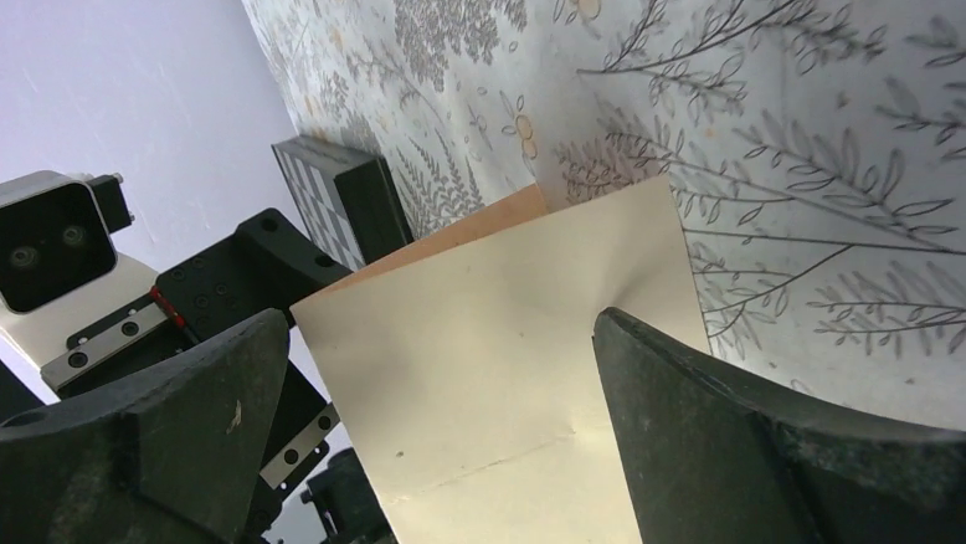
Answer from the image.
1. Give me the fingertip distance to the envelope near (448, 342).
Looks like 0.013 m.
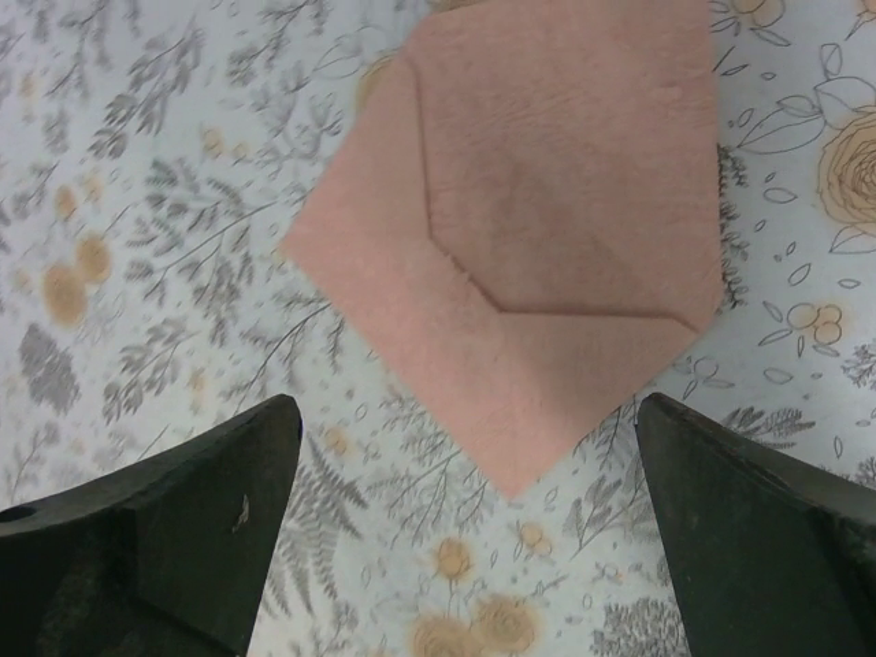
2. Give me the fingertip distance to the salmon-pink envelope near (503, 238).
Looks like 0.110 m.
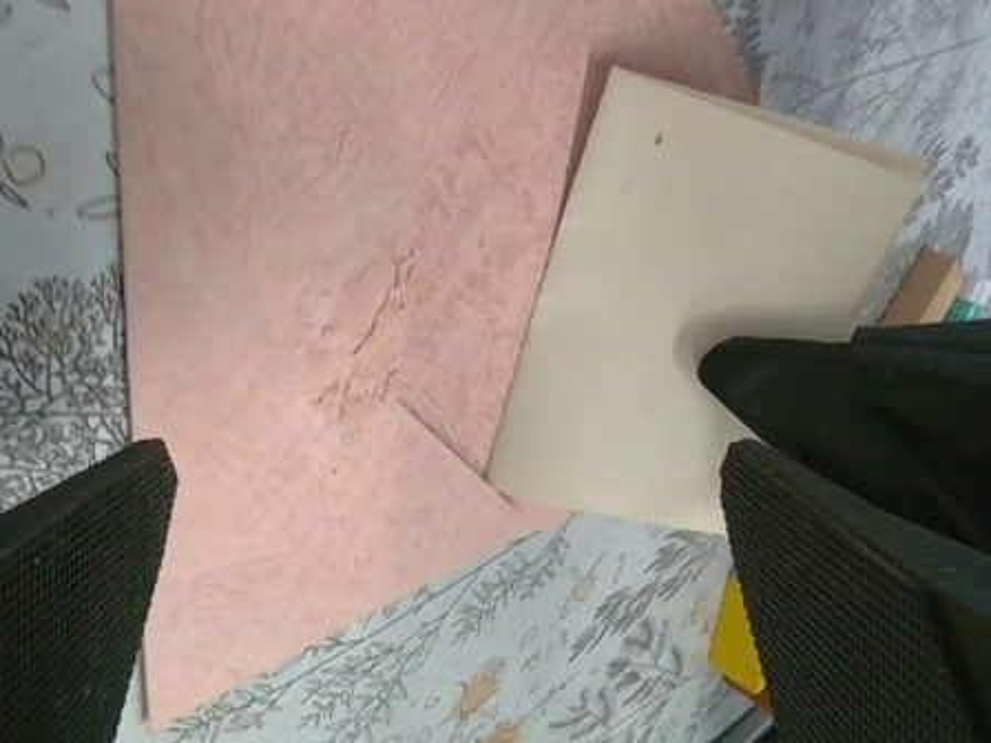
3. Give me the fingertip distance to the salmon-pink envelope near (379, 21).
Looks like 0.076 m.
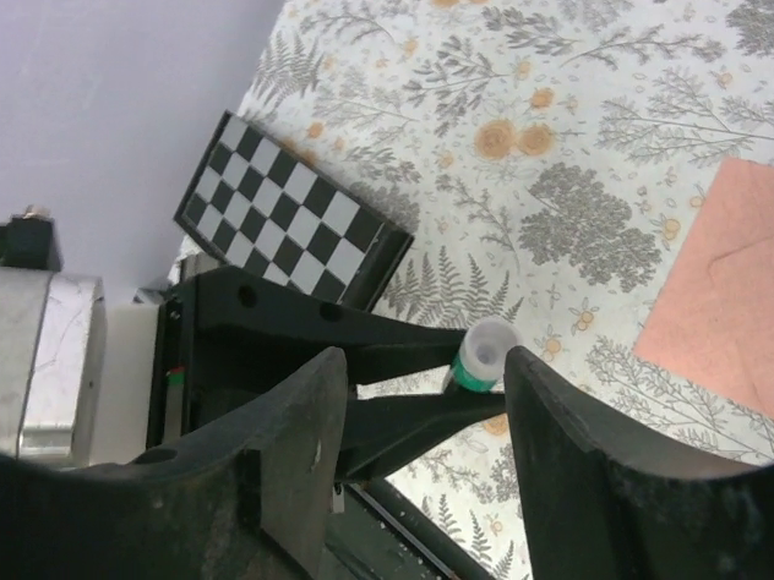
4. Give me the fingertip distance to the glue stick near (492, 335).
Looks like 0.037 m.
